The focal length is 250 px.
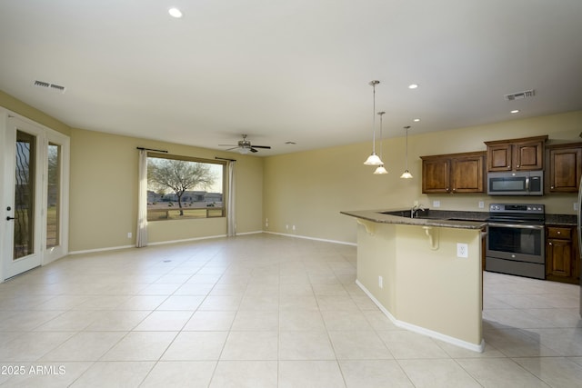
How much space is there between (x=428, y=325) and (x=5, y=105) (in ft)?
20.5

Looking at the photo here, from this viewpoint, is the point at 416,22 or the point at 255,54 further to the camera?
the point at 255,54

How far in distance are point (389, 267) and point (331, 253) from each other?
10.3 feet

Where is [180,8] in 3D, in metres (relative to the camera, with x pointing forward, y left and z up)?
(1.98, 0.86, 1.45)

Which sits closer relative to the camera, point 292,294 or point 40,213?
point 292,294

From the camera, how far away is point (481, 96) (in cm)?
365

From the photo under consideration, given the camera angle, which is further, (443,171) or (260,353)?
(443,171)

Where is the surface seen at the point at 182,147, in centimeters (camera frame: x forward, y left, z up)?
(722, 310, 132)

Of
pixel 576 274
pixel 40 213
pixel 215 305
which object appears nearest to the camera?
pixel 215 305

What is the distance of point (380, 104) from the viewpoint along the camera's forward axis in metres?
4.01

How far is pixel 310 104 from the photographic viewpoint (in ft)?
13.1

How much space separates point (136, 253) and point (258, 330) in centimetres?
445

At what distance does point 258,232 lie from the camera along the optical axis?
908 centimetres

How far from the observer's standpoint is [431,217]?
536 cm

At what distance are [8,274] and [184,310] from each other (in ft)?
10.7

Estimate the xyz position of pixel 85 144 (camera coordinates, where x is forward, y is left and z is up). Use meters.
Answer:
(5.70, 4.63, 1.12)

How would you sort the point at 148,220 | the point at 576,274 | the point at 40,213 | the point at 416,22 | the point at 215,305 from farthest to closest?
the point at 148,220
the point at 40,213
the point at 576,274
the point at 215,305
the point at 416,22

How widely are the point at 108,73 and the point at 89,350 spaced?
297 centimetres

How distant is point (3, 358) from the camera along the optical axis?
6.75 ft

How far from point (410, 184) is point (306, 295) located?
12.9ft

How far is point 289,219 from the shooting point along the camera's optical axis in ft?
27.5

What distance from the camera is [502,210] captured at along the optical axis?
470 cm

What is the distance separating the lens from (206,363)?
2020 mm
